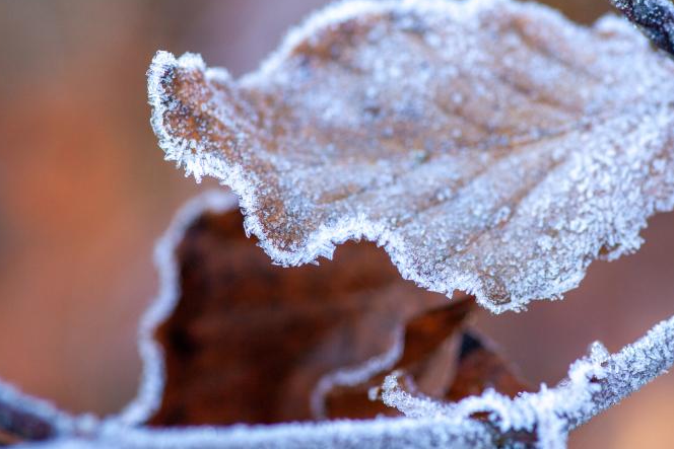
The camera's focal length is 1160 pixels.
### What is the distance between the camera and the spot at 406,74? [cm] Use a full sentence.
The camera depth at the spot at 406,74 is 10.5 centimeters.

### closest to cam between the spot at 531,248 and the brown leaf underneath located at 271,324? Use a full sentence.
Measured from the camera, the closer of the spot at 531,248 and the brown leaf underneath located at 271,324 is the spot at 531,248.

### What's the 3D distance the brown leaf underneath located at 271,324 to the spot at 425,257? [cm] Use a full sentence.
The real-world distance between the brown leaf underneath located at 271,324 and the spot at 425,257 is approximately 4.4 centimeters.

